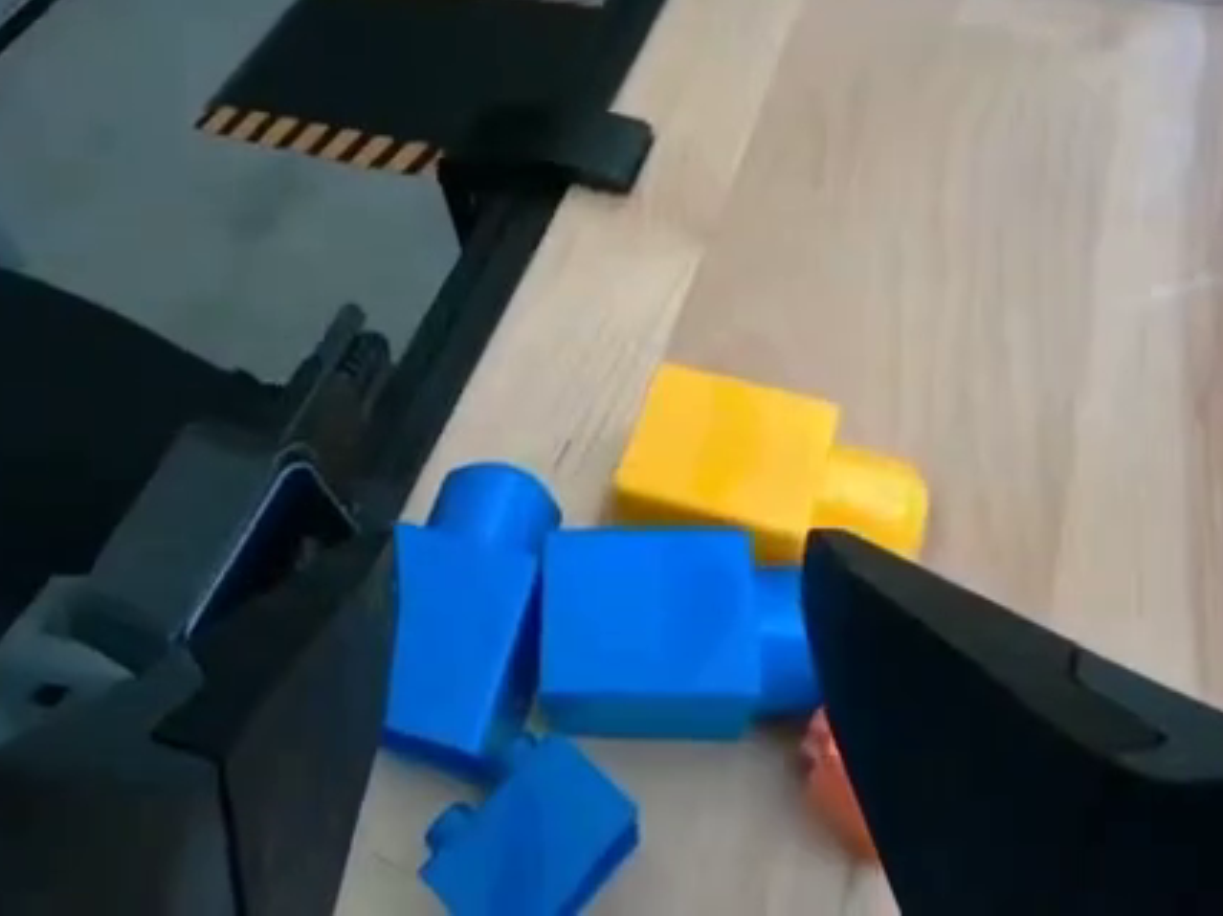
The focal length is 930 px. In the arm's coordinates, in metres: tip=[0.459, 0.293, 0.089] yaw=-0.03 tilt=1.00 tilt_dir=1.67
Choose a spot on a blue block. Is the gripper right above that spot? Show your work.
Blue block: pixel (647, 630)
Where the gripper would land: (650, 730)
Offset right in the image ≈ 0.001 m
Offset up in the image ≈ 0.014 m
Image right, in the arm's axes = (cos(yaw), sin(yaw)) = (cos(-0.03), sin(-0.03)) = (1.000, -0.030)
Image up, in the arm's axes = (-sin(yaw), cos(yaw)) = (0.030, 1.000)
Move = offset right × image right + offset up × image up = 0.001 × (1.000, -0.030) + 0.014 × (0.030, 1.000) = (0.001, 0.014) m
Target = tip + move = (0.459, 0.293) + (0.001, 0.014) = (0.460, 0.307) m
Length of the move = √(0.001² + 0.014²) = 0.014 m
Lined up (within 0.02 m)? 0.014 < 0.02, so yes
